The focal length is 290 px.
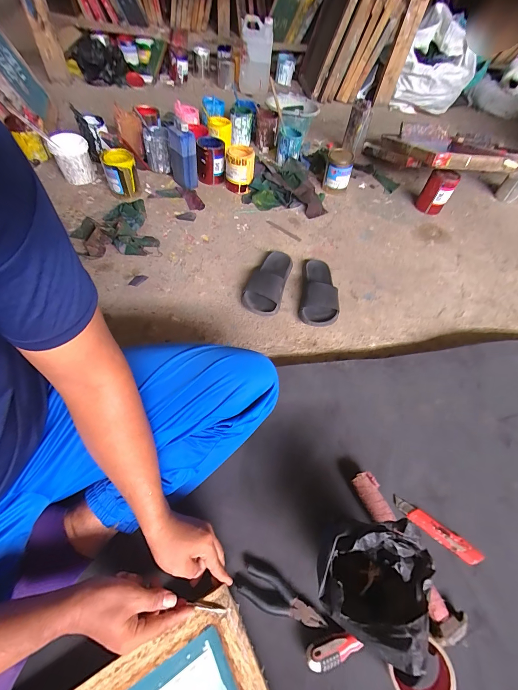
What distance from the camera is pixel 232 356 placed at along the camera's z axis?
1.770ft

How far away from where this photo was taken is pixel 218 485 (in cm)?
55.8

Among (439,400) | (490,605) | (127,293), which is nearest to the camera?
(490,605)

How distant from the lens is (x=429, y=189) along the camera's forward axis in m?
1.15

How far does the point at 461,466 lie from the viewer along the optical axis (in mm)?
612

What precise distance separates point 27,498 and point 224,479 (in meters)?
0.30

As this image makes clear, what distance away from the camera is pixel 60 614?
347mm

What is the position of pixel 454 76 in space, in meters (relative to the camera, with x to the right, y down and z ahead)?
(0.952, -1.310, 1.418)

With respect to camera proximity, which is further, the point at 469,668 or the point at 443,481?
the point at 443,481

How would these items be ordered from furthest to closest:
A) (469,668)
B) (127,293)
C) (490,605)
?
(127,293), (490,605), (469,668)

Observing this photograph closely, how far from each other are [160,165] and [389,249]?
891 millimetres

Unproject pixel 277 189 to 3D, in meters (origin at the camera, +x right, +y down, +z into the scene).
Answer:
(0.070, -0.592, 1.104)

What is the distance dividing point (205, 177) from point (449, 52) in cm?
127.0

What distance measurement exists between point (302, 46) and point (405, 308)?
1258 mm

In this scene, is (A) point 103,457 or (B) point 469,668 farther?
(B) point 469,668

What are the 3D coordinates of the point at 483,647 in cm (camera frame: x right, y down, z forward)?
(35.3, 47.5, 45.7)

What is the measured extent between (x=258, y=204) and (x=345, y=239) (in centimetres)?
35.7

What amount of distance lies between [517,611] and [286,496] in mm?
415

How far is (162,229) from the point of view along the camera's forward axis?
0.97 m

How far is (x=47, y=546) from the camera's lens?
0.42 m

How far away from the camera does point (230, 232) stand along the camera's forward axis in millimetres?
1005

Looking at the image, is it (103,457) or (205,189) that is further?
(205,189)

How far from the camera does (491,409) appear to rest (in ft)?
2.21
